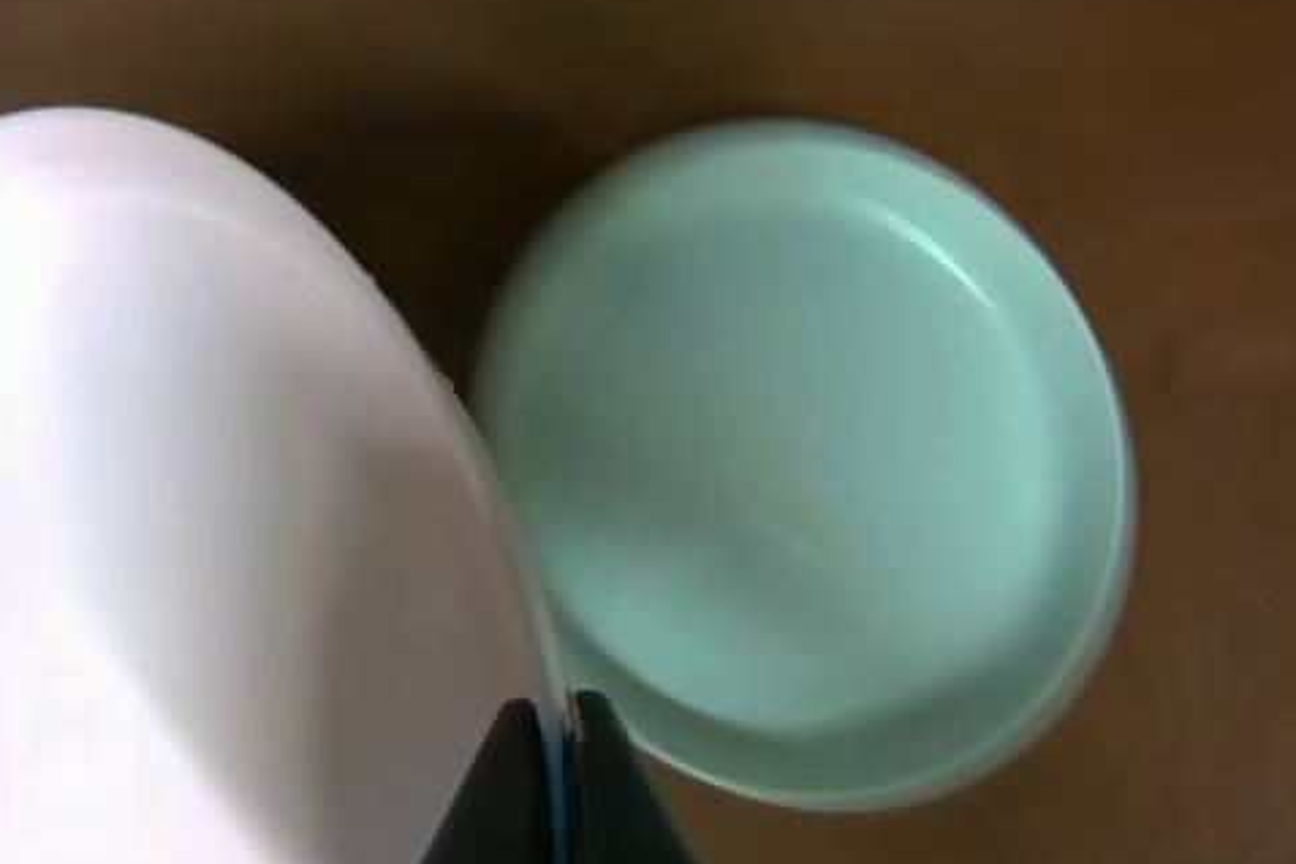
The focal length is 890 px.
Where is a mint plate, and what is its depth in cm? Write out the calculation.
Pixel: (813, 449)
Opposite edges: (699, 131), (939, 792)
Apparent span = √((939 − 699)² + (792 − 131)²) = 703 px
Actual span ≈ 19.6 cm
Depth = focal length × actual span / apparent span = 890 × 19.6 / 703 = 24.8 cm
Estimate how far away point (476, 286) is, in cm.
26.3
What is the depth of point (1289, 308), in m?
0.29
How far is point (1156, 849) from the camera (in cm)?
25.5
